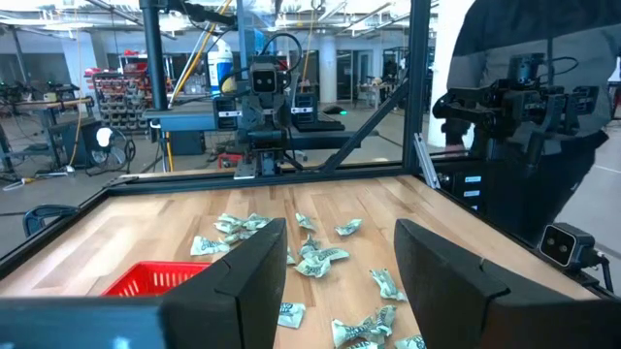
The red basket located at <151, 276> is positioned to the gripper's left.
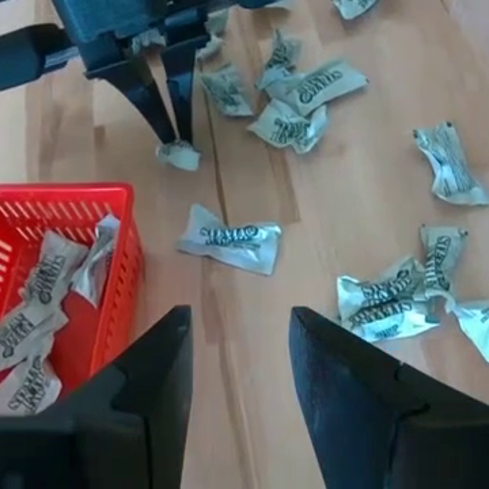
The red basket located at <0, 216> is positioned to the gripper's left.
